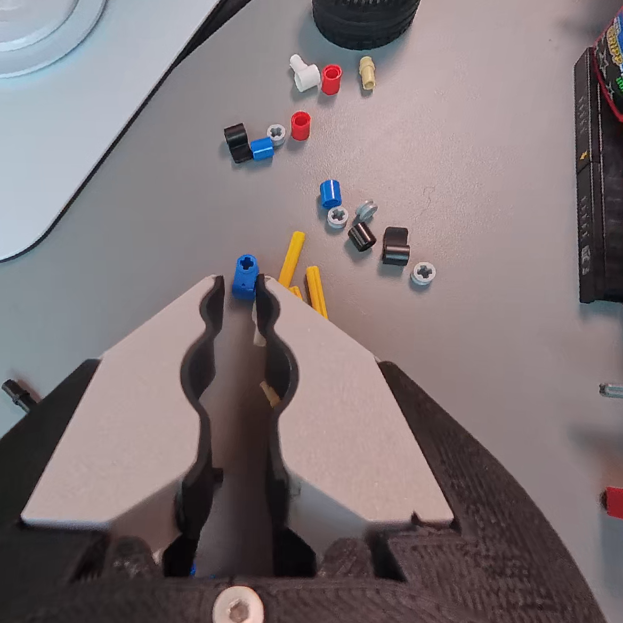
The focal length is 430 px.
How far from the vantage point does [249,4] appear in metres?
0.193

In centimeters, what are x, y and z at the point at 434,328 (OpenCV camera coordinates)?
(3.9, 0.6, 15.4)

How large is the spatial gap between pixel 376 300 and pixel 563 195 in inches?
2.99

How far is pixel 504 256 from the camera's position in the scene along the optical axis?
0.534 ft

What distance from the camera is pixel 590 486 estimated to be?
0.466 feet

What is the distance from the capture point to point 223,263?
0.520 ft

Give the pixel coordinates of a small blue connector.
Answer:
(245, 273)

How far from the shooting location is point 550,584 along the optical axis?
6.2 centimetres

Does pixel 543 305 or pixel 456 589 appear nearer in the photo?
pixel 456 589

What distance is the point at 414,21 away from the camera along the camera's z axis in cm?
19.2

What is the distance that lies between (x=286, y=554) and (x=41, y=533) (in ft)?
0.303

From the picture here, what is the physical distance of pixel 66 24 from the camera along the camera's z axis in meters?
0.179

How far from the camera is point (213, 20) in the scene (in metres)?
0.192

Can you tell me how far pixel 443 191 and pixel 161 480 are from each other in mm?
145

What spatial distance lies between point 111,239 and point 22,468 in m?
0.115

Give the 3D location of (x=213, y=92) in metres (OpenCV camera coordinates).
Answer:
(-0.043, -0.093, 0.180)
